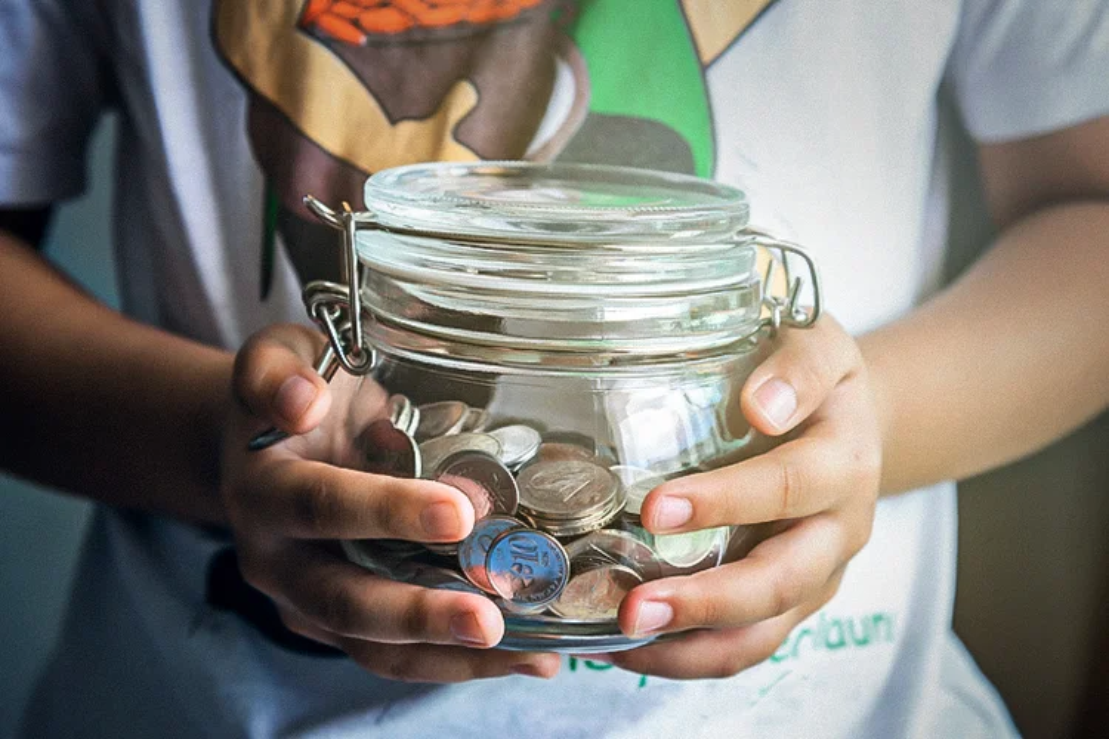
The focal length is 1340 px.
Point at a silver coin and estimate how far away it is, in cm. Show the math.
Location: (567, 489)
Opposite edges: (521, 489), (618, 488)
Apparent size = sqrt((618 - 521)^2 + (489 - 488)^2) = 97 px
Physical size: about 2.2 cm
Distance = focal length * physical size / apparent size = 1340 * 2.2 / 97 = 30.4 cm
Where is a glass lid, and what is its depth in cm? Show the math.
Location: (552, 203)
Opposite edges: (365, 194), (747, 209)
Apparent size = sqrt((747 - 365)^2 + (209 - 194)^2) = 382 px
Physical size: about 8.9 cm
Distance = focal length * physical size / apparent size = 1340 * 8.9 / 382 = 31.2 cm
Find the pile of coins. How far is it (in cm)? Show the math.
Location: (525, 513)
Opposite edges: (363, 451), (714, 563)
Apparent size = sqrt((714 - 363)^2 + (563 - 451)^2) = 368 px
Physical size: about 8.3 cm
Distance = focal length * physical size / apparent size = 1340 * 8.3 / 368 = 30.2 cm
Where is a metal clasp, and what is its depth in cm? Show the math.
Location: (340, 296)
Opposite edges: (326, 206), (351, 373)
Apparent size = sqrt((351 - 326)^2 + (373 - 206)^2) = 169 px
Physical size: about 4.0 cm
Distance = focal length * physical size / apparent size = 1340 * 4.0 / 169 = 31.7 cm
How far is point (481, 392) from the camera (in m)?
0.32
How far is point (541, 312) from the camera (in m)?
0.31
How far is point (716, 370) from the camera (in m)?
0.33
